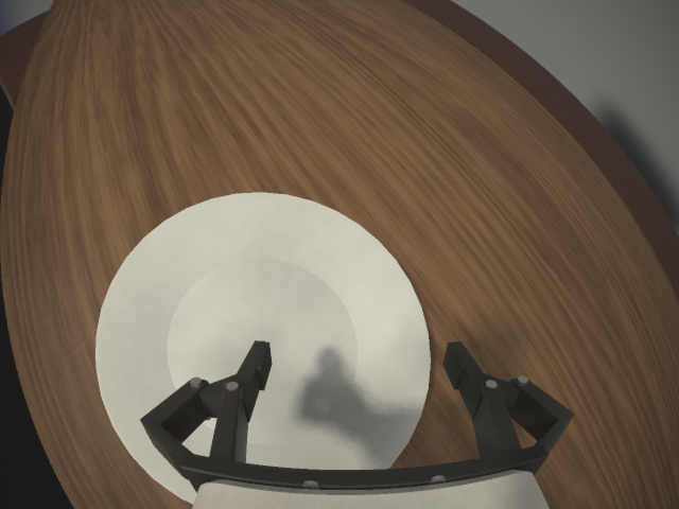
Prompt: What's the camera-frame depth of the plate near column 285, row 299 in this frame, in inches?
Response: 8.1 in

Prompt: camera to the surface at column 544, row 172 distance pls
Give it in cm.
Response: 37.1 cm

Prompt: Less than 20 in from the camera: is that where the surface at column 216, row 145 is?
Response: yes

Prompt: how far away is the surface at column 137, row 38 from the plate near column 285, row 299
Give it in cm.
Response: 46.8 cm

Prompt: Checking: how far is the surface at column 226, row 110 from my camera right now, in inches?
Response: 11.0 in

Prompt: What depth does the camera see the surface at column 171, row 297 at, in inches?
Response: 7.3 in

